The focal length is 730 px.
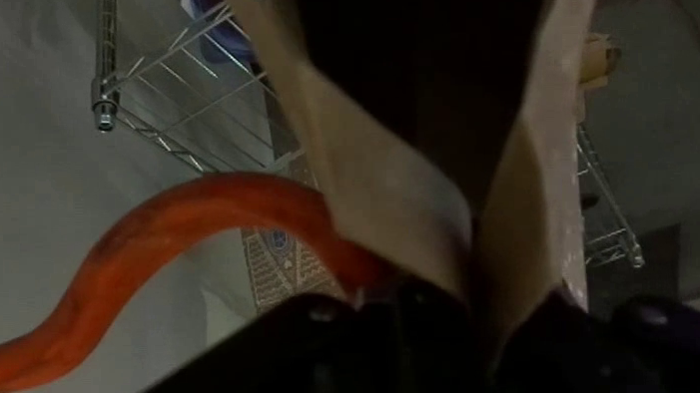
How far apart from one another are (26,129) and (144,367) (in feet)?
1.06

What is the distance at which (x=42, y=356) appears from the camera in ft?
0.65

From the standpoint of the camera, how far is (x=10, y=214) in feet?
2.48

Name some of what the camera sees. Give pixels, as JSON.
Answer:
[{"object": "wire rack", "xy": [107, 2]}]

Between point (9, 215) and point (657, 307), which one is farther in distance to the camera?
point (9, 215)

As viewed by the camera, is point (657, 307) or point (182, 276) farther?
point (182, 276)

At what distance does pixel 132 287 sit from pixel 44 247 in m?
0.65

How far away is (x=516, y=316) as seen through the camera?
125 mm

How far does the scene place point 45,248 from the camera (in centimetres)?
78.9

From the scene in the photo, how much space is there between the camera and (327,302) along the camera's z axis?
0.410 ft

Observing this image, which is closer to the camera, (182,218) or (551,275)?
(551,275)

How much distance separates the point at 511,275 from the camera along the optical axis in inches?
4.98

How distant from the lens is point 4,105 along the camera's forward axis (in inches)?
31.69

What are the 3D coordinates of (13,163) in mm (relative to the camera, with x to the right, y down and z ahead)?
(-370, -37, 787)

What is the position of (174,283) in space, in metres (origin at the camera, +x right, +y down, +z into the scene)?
(-0.253, 0.125, 1.037)

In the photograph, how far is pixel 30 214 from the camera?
0.78 meters

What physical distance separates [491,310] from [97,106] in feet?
2.34

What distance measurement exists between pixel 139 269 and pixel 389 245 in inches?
3.73
